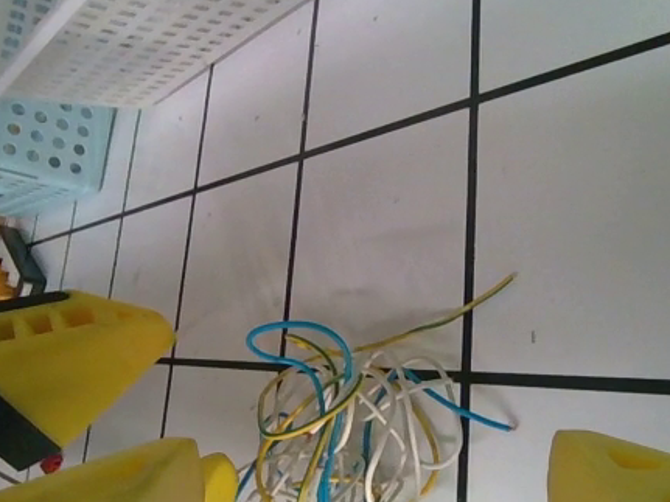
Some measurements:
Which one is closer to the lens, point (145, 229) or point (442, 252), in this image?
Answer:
That's point (442, 252).
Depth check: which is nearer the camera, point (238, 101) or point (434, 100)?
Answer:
I'd say point (434, 100).
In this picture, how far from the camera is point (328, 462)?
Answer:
The depth is 0.204 metres.
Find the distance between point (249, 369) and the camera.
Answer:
The camera is 0.294 metres from point (249, 369).
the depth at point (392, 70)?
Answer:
It's about 0.261 metres away.
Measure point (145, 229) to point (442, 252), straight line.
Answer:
Estimated: 0.251 metres.
